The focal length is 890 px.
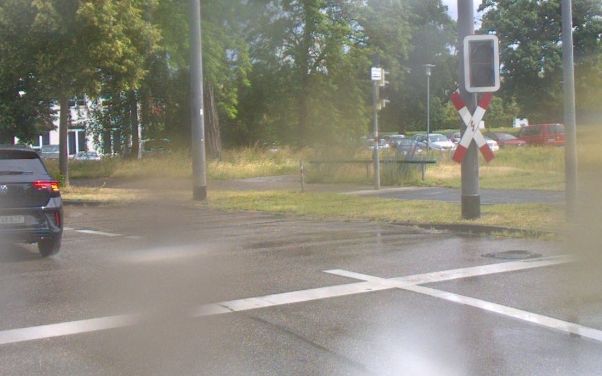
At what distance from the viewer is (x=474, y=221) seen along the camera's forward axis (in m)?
15.3

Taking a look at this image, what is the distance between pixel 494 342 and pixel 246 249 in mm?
5673

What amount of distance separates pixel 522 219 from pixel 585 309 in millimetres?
7633

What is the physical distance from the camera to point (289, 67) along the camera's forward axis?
42.5 metres

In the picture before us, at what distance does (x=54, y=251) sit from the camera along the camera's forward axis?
11738 millimetres

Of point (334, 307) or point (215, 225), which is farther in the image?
point (215, 225)

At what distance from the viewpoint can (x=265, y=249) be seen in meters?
13.0

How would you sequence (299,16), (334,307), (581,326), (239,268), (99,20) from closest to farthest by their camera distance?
(581,326)
(334,307)
(239,268)
(99,20)
(299,16)

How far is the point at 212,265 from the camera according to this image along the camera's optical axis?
11.3 metres

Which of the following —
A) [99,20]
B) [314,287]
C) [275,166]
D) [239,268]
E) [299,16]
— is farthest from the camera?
[299,16]

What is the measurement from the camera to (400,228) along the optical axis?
16.4 meters

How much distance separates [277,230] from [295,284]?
6.14 m

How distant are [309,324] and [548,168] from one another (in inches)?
1062

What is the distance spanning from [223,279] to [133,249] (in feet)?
11.9

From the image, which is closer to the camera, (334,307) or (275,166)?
(334,307)

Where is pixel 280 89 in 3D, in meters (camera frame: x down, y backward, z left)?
(-4.72, -44.45, 1.01)

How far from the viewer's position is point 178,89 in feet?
151

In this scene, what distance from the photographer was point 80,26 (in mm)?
26575

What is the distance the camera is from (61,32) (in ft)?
82.3

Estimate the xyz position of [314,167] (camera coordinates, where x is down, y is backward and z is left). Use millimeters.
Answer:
(-694, -31397, -477)

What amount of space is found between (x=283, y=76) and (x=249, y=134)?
196 inches

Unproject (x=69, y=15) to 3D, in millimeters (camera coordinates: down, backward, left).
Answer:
(-5177, -27831, 7257)
